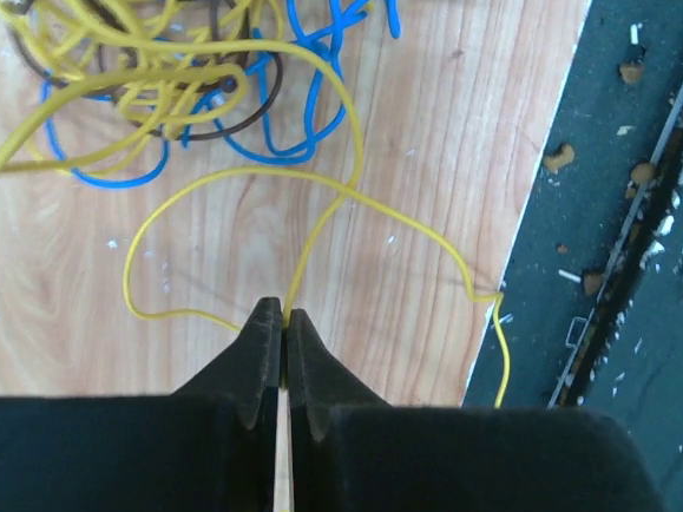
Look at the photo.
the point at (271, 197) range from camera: 169 mm
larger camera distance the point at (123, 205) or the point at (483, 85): the point at (123, 205)
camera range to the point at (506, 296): 198 mm
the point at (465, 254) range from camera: 172 mm
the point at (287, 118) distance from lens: 157 mm
